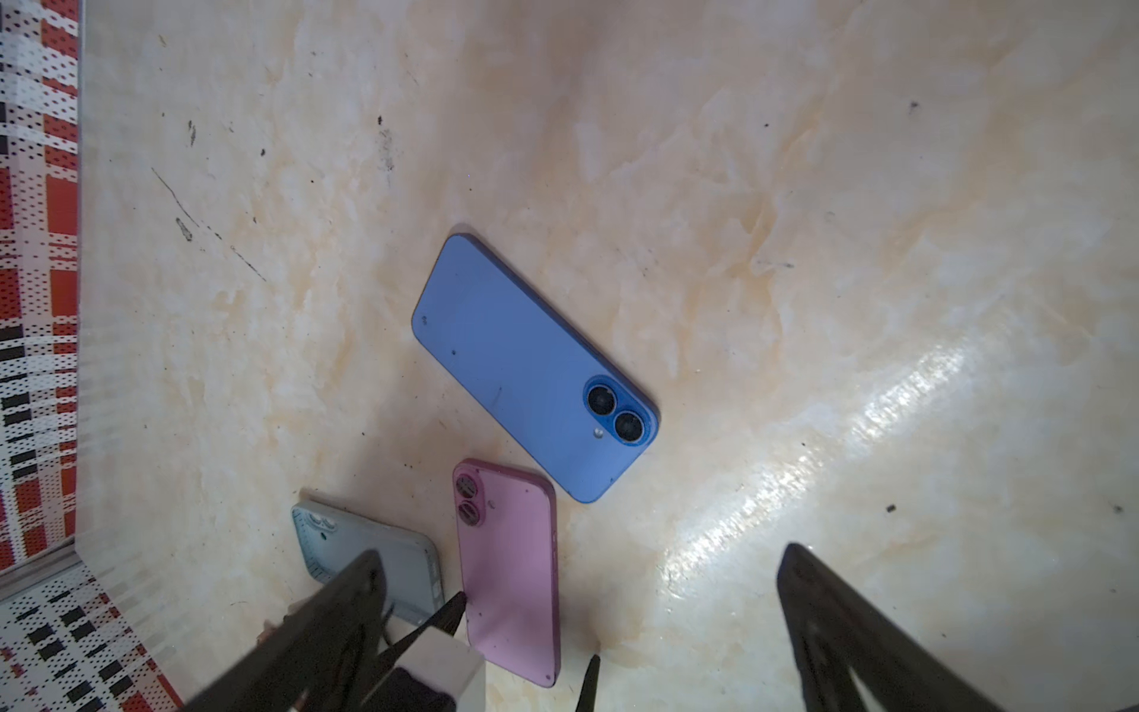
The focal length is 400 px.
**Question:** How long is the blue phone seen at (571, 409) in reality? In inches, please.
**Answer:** 6 inches

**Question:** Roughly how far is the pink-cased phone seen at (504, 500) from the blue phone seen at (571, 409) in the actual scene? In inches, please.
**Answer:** 3 inches

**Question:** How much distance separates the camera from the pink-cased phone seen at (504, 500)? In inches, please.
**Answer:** 9 inches

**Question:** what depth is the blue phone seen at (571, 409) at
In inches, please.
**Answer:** 8 inches

